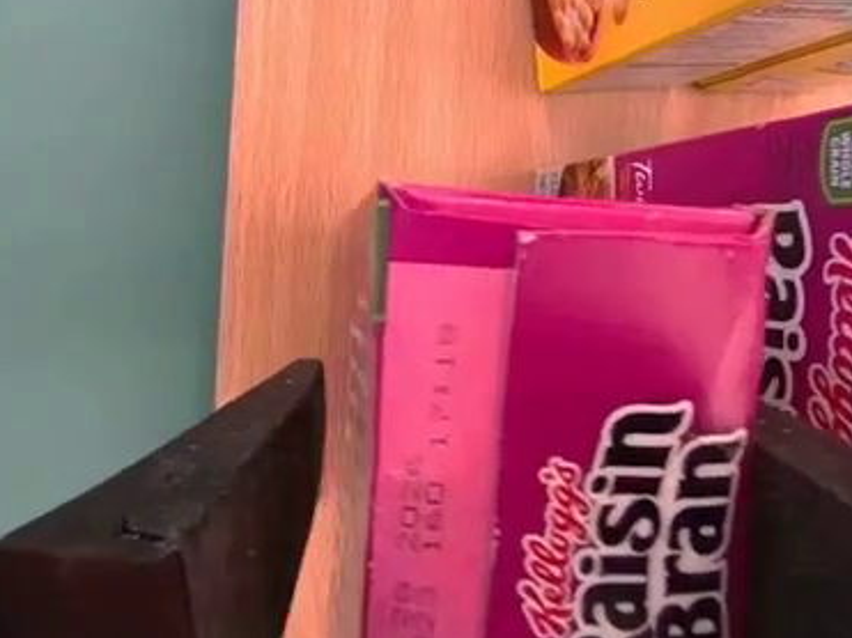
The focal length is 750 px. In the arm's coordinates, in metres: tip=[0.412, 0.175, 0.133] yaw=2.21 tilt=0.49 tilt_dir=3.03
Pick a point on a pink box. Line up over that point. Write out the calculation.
Pink box: pixel (566, 450)
Going straight down, the gripper lands at: (491, 391)
Gap right in the image ≈ -0.008 m (as if seen from straight overhead; perspective puts the point's pixel right of the landing spot)
Gap up in the image ≈ 0.000 m
Image right, in the arm's axes = (cos(yaw), sin(yaw)) = (cos(2.21), sin(2.21)) = (-0.597, 0.803)
Image up, in the arm's axes = (-sin(yaw), cos(yaw)) = (-0.803, -0.597)
Move = gap right × image right + gap up × image up = -0.008 × (-0.597, 0.803) + 0.000 × (-0.803, -0.597) = (0.005, -0.006) m
Goal = tip + move = (0.412, 0.175) + (0.005, -0.006) = (0.417, 0.169) m
Length of the move = √(0.005² + (-0.006)²) = 0.008 m
Lined up already (within 0.02 m)? 0.008 < 0.02, so yes
